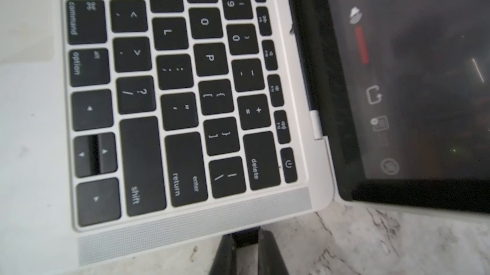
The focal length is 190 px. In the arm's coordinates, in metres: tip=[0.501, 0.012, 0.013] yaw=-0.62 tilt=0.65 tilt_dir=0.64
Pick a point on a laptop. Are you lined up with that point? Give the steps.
Laptop: at (186, 100)
Spot straight below the gripper: (242, 243)
Error right in the picture: about -0.030 m
Error up in the picture: about 0.065 m
Picture right, in the arm's axes = (cos(yaw), sin(yaw)) = (cos(-0.62), sin(-0.62)) = (0.814, -0.581)
Picture up, in the arm's axes = (-sin(yaw), cos(yaw)) = (0.581, 0.814)
Move = error right * picture right + error up * picture up = -0.030 * (0.814, -0.581) + 0.065 * (0.581, 0.814) = (0.013, 0.070) m
Goal = tip + move = (0.501, 0.012) + (0.013, 0.070) = (0.514, 0.082) m
Distance to move = sqrt(0.013^2 + 0.070^2) = 0.071 m
Lined up (within 0.02 m)? 0.071 >= 0.02, so no
